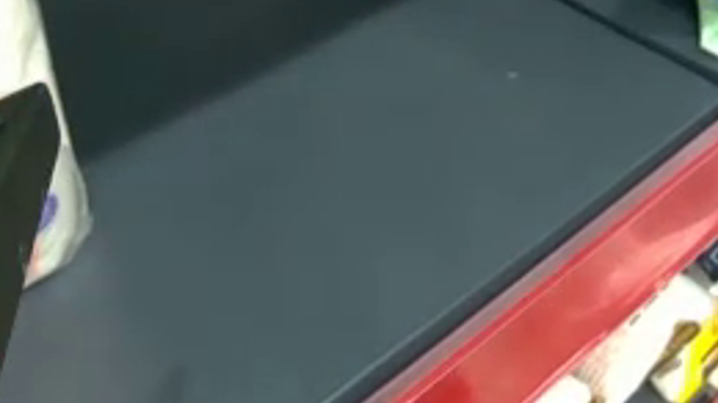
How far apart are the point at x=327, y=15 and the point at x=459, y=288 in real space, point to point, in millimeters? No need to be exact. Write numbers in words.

one hundred sixty-nine millimetres

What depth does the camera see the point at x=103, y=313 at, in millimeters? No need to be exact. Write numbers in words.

two hundred ninety-six millimetres

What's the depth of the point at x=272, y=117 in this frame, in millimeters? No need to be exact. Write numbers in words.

three hundred sixty-four millimetres

